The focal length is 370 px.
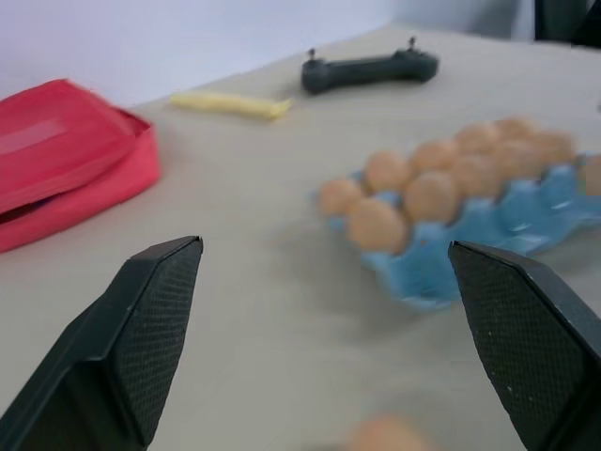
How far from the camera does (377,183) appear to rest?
11.75 inches

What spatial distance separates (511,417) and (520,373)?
0.035 feet

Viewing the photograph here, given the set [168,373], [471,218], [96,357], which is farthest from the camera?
[471,218]

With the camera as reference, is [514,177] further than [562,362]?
Yes

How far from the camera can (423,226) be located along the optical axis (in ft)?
0.80

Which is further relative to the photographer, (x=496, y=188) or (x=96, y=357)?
(x=496, y=188)

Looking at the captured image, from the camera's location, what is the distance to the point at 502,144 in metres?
0.29

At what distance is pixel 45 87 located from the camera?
0.48 metres

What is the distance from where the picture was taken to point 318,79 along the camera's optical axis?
1.761 feet

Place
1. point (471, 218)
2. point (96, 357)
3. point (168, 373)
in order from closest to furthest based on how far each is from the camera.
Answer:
1. point (96, 357)
2. point (168, 373)
3. point (471, 218)

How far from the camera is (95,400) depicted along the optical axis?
0.06 metres

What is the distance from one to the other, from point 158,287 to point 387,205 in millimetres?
218

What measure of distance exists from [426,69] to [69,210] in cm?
50.6

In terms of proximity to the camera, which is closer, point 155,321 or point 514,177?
point 155,321

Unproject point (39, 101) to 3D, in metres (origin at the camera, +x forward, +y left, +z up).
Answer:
(0.462, 0.330, 0.158)

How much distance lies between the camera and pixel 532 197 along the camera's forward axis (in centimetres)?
25.5

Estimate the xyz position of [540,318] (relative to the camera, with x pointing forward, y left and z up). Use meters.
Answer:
(0.066, -0.043, -0.016)

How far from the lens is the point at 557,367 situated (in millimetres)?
62

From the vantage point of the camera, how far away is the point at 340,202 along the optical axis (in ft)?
0.97

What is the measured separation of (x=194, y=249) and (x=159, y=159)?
400 millimetres

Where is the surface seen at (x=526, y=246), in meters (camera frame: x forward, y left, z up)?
(0.236, -0.145, -0.013)
